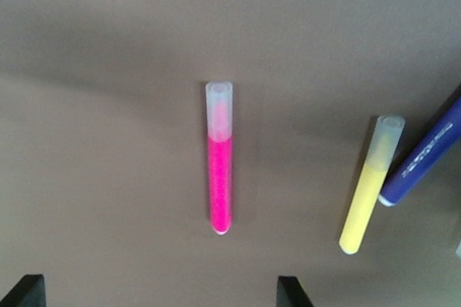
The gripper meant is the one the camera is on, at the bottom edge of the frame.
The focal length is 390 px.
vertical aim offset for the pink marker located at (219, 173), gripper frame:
up by 39 mm
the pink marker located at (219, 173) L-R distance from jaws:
right by 33 mm
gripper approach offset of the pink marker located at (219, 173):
104 mm
